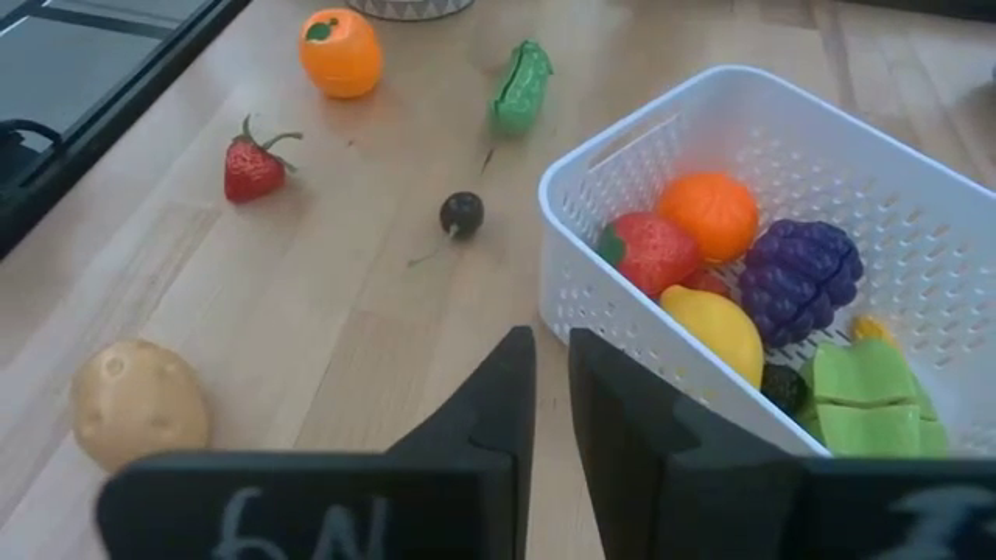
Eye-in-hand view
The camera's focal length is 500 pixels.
> If this image were a map with north pointing up, which of the red strawberry at (254, 168) or the tan potato-shaped toy would lie further north?
A: the red strawberry
B: the tan potato-shaped toy
A: the red strawberry
> If the red strawberry at (254, 168) were knocked straight sideways toward the farther of the photo's left and right edges, which edge would it head for, left or right?
A: left
B: right
B: right
> Would the camera flash's light be weaker by the time it reached the red strawberry at (254, 168) than at the tan potato-shaped toy?
A: yes
B: no
A: yes
> If a robot cleared objects in order of distance from the camera, farthest first, would the tan potato-shaped toy be cleared before the red strawberry at (254, 168)?
A: no
B: yes
A: no
> Which side border of the image, left or right, has less space between it and the tan potato-shaped toy?
A: left
B: right
A: left
> Would the tan potato-shaped toy be on the left or right hand side of a person facing the camera head-on?
A: left
B: right
B: right
